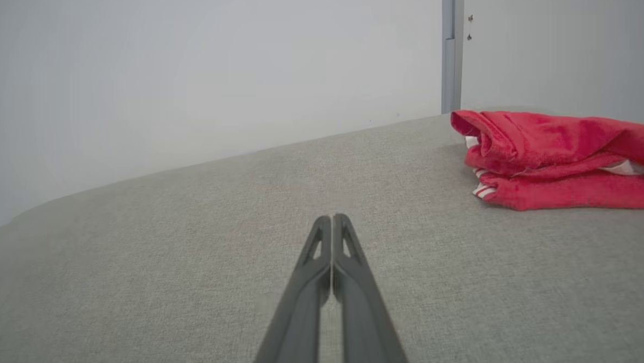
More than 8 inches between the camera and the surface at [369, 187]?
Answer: Yep.
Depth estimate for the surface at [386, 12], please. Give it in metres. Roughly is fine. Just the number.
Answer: 0.55
